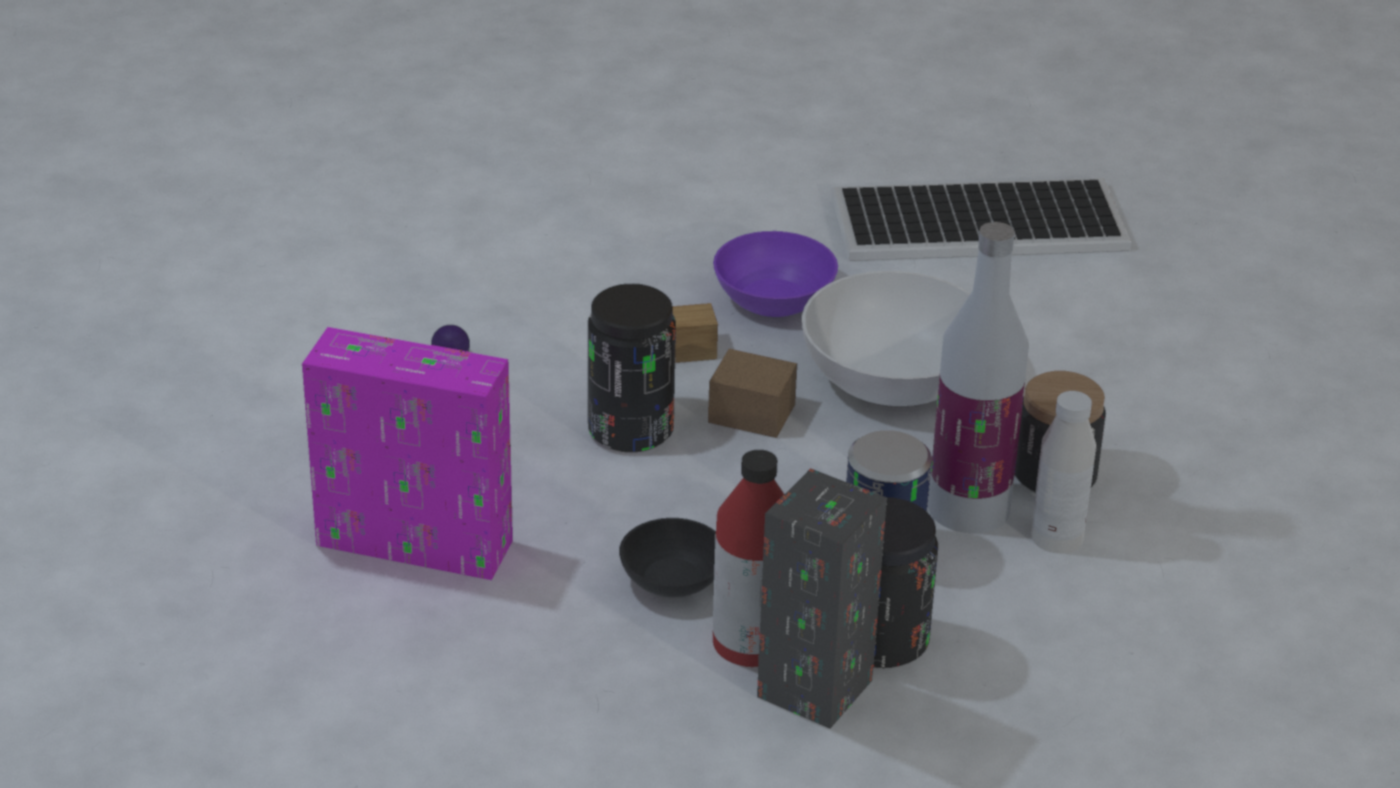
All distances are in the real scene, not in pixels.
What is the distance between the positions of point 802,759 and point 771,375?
475 mm

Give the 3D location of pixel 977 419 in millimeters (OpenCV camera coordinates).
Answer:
(245, 23, 2370)

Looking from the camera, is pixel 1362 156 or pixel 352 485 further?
pixel 1362 156

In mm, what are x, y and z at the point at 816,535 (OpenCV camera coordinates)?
(92, 112, 2124)

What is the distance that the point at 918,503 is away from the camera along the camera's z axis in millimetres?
2358

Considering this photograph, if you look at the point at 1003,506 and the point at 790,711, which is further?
the point at 1003,506

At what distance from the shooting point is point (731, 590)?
88.52 inches

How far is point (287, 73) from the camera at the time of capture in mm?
3111

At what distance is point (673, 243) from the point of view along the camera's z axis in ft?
9.292

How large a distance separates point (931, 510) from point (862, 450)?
136 mm

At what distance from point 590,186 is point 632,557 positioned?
658mm

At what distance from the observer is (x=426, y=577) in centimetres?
237.7

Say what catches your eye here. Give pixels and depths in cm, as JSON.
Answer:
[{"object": "bottle", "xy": [1064, 476], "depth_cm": 237.3}, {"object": "box", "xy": [752, 393], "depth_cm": 253.5}]

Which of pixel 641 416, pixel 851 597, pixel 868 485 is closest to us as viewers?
pixel 851 597

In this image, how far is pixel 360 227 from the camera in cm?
284.4

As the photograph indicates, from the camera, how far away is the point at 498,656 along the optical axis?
7.526 ft

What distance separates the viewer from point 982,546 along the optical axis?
7.972 feet

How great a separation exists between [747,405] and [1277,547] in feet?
1.667
